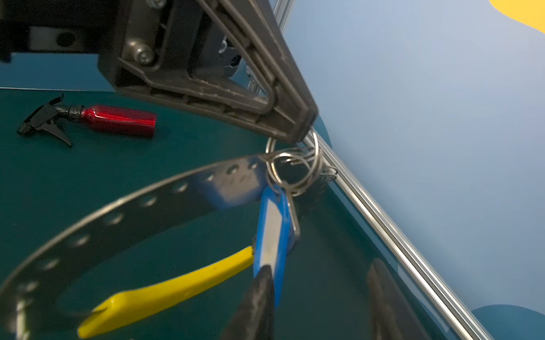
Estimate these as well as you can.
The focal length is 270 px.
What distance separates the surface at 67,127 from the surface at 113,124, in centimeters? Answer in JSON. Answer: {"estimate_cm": 7.1}
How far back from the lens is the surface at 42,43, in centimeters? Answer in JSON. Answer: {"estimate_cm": 10.0}
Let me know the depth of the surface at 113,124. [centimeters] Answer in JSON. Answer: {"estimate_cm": 57.1}
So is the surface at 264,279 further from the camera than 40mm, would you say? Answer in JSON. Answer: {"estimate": true}
